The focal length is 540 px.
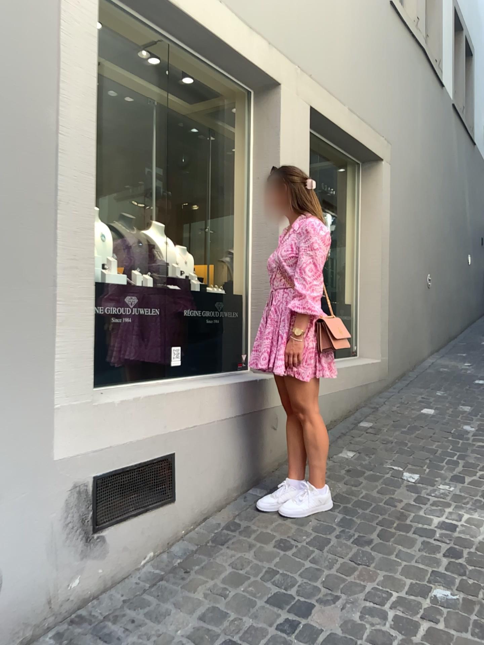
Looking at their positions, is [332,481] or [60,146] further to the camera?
[332,481]

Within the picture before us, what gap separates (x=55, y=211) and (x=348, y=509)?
193 cm

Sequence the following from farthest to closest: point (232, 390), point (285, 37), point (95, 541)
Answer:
point (285, 37), point (232, 390), point (95, 541)

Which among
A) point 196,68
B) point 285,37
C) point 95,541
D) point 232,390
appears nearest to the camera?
point 95,541

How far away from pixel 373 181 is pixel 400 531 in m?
3.14

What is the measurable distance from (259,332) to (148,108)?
2526 millimetres

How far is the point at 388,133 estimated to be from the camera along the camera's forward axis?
481 centimetres

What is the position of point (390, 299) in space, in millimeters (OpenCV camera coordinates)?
(1318, -186, 4832)

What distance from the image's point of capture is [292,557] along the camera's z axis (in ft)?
7.57

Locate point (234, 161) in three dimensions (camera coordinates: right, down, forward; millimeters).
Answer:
(-54, -1000, 3396)

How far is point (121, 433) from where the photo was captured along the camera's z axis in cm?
218

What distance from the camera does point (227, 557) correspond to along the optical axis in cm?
232

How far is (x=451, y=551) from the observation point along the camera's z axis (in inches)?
90.8

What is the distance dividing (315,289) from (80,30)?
143 centimetres

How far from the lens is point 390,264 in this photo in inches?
189

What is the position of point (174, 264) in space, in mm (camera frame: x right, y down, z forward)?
(-402, -327, 3152)

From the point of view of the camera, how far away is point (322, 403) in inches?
150

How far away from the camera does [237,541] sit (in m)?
2.43

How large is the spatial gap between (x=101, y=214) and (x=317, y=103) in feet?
5.16

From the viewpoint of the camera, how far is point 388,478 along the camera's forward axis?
9.83ft

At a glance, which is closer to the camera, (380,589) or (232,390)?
(380,589)

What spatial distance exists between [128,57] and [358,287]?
8.38 feet

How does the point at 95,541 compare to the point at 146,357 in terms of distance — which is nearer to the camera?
the point at 95,541
